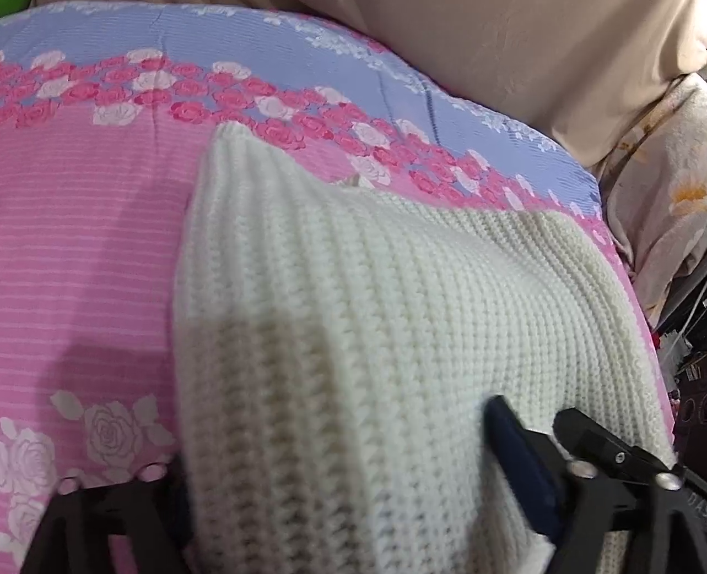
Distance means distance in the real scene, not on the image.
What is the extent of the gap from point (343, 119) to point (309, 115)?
0.035m

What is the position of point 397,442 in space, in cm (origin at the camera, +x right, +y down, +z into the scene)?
(1.1, 3.9, 7.9)

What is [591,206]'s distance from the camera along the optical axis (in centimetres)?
55.4

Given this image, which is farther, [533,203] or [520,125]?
[520,125]

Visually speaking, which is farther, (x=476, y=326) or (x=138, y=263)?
(x=138, y=263)

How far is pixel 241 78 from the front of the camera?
0.252 meters

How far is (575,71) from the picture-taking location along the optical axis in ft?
1.498

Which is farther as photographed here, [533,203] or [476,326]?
[533,203]

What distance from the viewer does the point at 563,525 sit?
0.053 meters

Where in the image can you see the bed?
(36, 258)

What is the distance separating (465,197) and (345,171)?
5.04 inches

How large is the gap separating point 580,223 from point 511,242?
0.463 m

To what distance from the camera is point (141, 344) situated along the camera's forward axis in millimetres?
116

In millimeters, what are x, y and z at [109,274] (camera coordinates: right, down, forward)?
(-108, -7, 122)

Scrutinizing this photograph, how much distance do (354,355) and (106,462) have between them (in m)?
0.101

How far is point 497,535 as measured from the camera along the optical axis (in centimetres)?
8.1

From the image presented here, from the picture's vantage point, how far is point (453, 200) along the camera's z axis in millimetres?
287

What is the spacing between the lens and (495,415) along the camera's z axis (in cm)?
9.6

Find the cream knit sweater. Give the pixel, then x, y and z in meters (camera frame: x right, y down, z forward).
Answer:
(366, 309), at (0.003, 0.006, 0.093)
